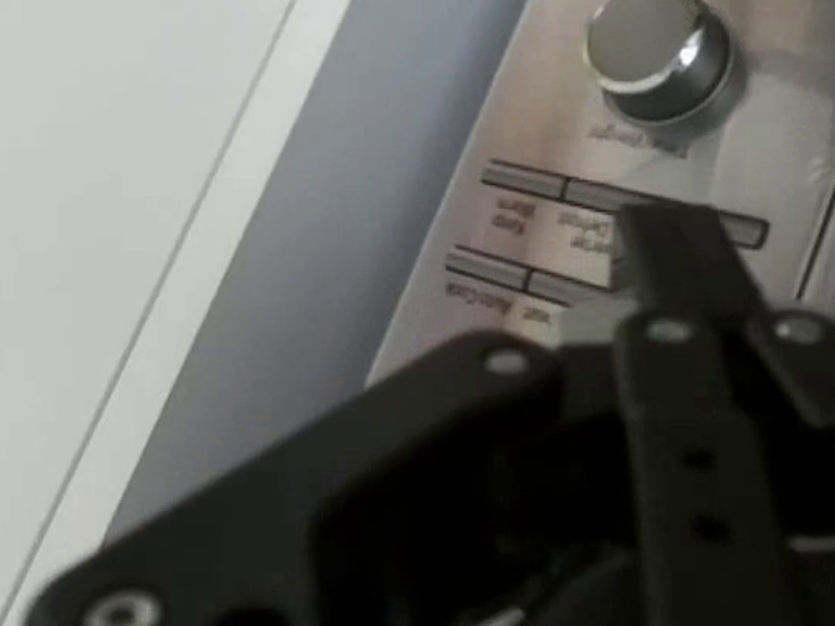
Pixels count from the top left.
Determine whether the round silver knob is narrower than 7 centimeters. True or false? true
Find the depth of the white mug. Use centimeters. This photo doesn't show any white mug.
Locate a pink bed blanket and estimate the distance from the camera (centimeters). I can't find the pink bed blanket in this picture.
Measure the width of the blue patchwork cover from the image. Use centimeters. The camera can't see the blue patchwork cover from here.
